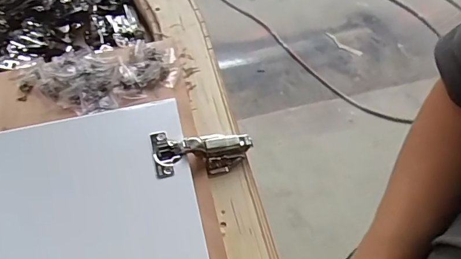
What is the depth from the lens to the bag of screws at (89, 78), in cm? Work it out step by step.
Opposite edges: (18, 98), (178, 66)
True span across the view ≈ 23.7 cm
Span in the image = √((178 - 18)² + (98 - 66)²) = 163 px
Focal length ≈ 430 px
Distance from the camera = focal length · true span / span in the image = 430 · 23.7 / 163 = 62.5 cm
